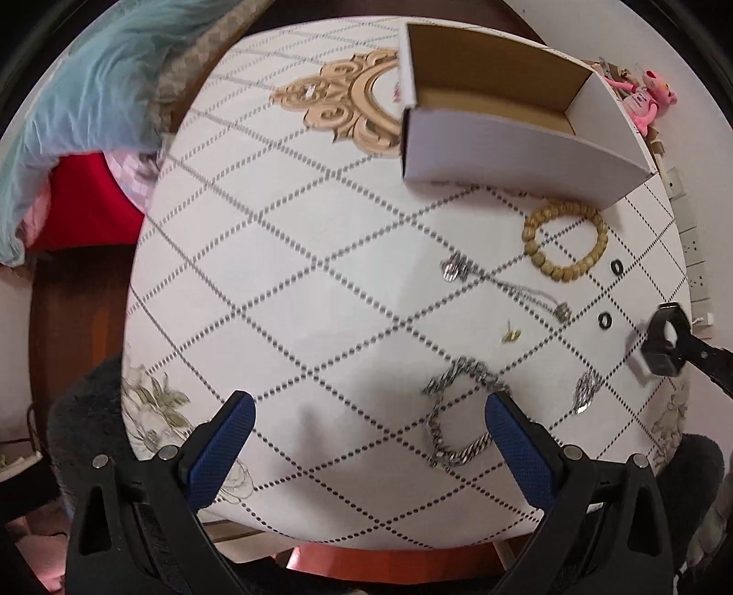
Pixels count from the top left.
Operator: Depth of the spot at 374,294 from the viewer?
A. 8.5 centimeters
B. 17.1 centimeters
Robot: B
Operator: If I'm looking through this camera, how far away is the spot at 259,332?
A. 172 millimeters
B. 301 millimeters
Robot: A
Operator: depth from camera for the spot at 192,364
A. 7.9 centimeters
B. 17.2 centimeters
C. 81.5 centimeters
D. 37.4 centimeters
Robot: B
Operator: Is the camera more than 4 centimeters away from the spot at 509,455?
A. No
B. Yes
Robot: B
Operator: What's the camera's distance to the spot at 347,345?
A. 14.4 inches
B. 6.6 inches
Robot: B
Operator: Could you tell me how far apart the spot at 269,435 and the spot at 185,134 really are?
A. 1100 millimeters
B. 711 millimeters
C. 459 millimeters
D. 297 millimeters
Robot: D
